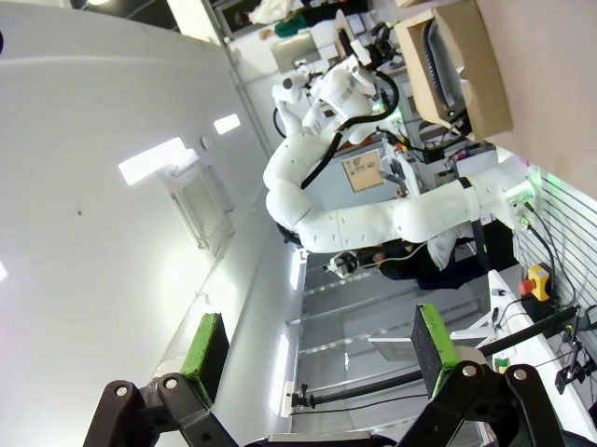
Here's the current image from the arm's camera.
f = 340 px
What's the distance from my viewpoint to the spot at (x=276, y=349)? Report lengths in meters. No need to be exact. Roughly 3.7 m.
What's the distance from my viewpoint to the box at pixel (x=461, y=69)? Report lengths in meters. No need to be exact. Roughly 0.5 m.
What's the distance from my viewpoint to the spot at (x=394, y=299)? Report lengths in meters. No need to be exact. Roughly 4.5 m.
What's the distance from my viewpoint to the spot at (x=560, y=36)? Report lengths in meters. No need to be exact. Roughly 0.3 m.
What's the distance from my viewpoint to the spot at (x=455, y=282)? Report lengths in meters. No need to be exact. Roughly 2.9 m.
